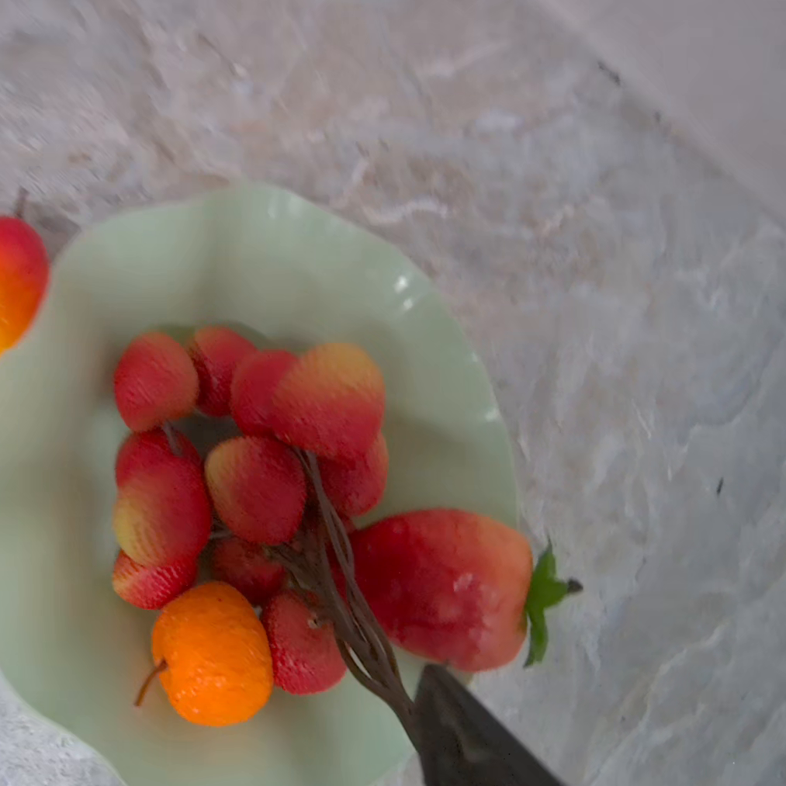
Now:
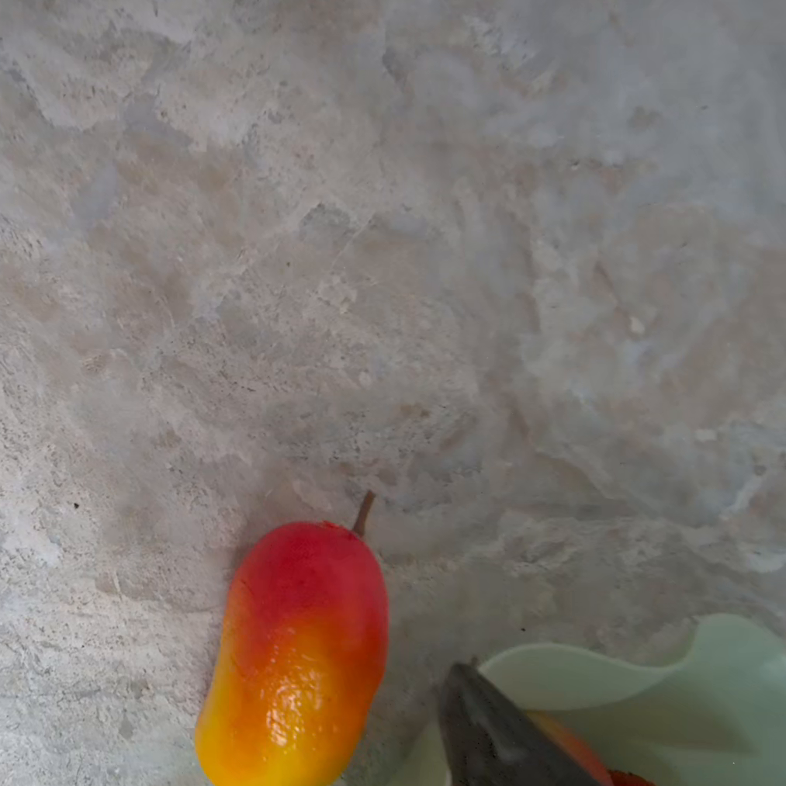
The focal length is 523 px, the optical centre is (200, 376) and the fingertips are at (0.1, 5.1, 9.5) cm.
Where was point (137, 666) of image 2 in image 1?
out of view
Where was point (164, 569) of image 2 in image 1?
out of view
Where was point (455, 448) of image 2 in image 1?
[119, 178]
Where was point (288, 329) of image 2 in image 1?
out of view
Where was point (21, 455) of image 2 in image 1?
out of view
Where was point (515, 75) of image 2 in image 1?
out of view
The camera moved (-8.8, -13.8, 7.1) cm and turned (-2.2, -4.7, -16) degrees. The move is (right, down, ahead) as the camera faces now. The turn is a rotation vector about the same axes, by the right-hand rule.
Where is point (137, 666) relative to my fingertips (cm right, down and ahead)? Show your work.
Same point in image 1: out of view, so can't triangulate
Depth: about 17.7 cm
Right of the camera: about -2.1 cm
Down from the camera: about 9.1 cm
Offset = (right, down, depth) - fingertips = (-2.1, 9.1, 17.7) - (0.1, 5.1, 9.5) = (-2.2, 4.0, 8.2) cm
Would closing now pinch that exact spot? no
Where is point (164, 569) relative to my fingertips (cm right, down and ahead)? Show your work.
Same point in image 1: out of view, so can't triangulate
Depth: about 18.0 cm
Right of the camera: about -1.2 cm
Down from the camera: about 6.2 cm
Offset = (right, down, depth) - fingertips = (-1.2, 6.2, 18.0) - (0.1, 5.1, 9.5) = (-1.3, 1.1, 8.5) cm
Would closing now pinch that exact spot? no
